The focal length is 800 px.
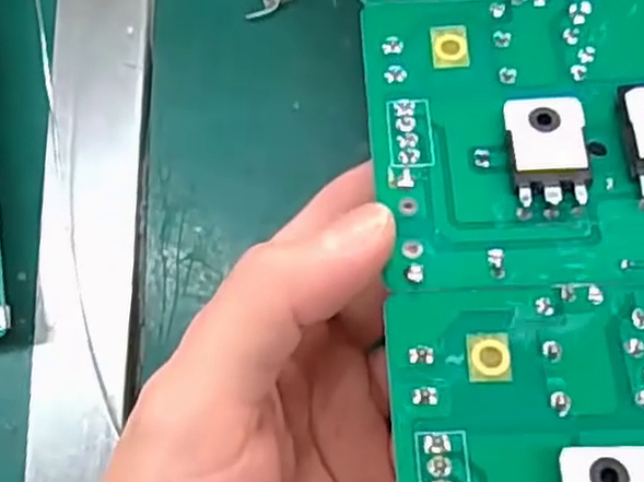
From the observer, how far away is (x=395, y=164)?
0.17 metres

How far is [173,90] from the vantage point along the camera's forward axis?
258 mm

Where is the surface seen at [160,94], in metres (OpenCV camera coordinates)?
(-0.052, -0.047, 0.258)

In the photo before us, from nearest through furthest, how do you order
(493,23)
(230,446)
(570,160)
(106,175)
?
1. (230,446)
2. (570,160)
3. (493,23)
4. (106,175)

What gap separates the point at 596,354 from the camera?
151 millimetres

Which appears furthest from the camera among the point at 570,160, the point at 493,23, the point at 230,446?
the point at 493,23

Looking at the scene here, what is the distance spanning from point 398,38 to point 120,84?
0.356 feet

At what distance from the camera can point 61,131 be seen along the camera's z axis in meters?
0.25

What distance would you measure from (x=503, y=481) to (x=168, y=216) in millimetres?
147

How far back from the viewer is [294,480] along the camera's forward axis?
181 mm

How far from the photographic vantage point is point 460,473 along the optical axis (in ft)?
0.46

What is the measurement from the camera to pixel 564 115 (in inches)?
6.61

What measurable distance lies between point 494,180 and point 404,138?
21 millimetres

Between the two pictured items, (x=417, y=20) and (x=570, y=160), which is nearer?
(x=570, y=160)

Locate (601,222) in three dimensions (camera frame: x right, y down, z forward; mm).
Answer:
(55, -4, 163)

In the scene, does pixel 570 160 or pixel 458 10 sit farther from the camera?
pixel 458 10

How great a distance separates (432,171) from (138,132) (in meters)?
0.12

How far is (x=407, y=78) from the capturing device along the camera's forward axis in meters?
0.18

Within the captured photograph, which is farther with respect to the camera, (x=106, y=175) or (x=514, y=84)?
(x=106, y=175)

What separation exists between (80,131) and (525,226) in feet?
0.50

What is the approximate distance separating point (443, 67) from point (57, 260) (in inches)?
5.41

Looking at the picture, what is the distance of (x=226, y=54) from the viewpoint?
0.26 meters

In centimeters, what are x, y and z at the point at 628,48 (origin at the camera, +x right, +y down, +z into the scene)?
(6.6, -4.2, 18.1)
